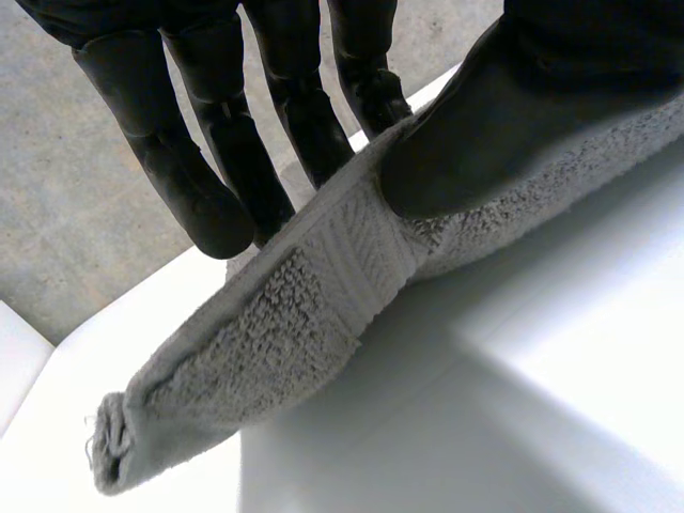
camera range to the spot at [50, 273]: 58.6 centimeters
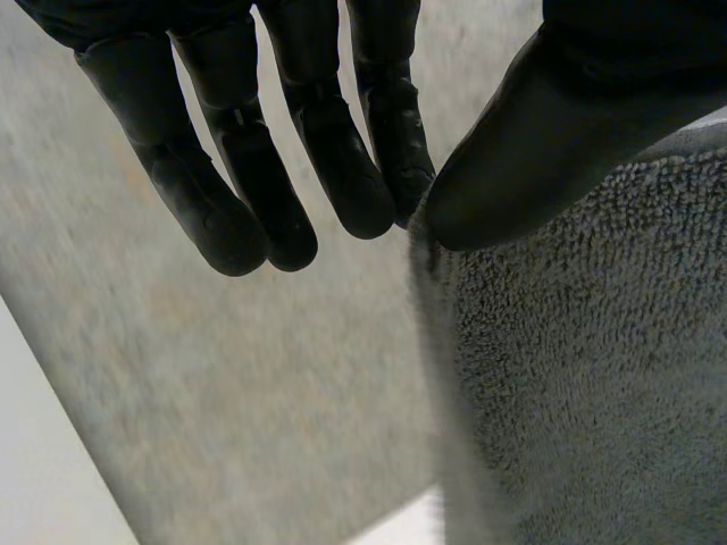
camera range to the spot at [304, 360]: 62.7 centimeters
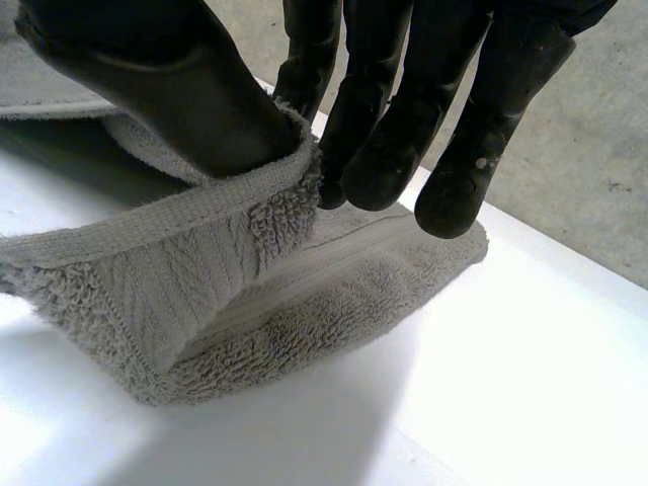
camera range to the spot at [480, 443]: 19.0 centimeters
